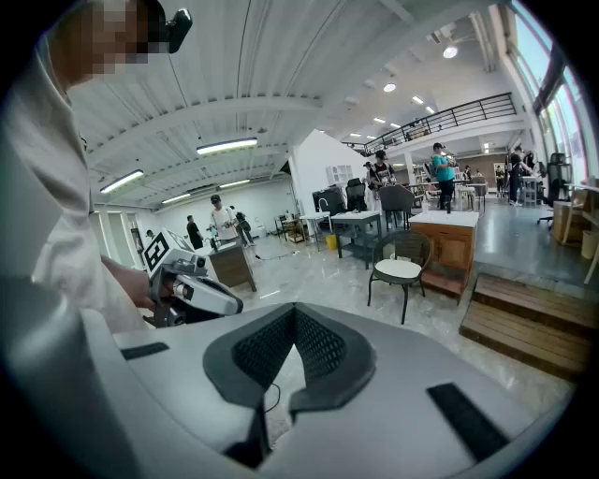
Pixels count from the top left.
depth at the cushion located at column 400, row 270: 3.5ft
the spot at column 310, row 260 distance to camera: 9.1ft
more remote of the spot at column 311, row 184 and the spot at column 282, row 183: The spot at column 282, row 183
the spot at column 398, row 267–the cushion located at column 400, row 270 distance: 0.2ft
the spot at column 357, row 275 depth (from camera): 6.1ft
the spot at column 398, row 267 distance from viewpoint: 3.7ft
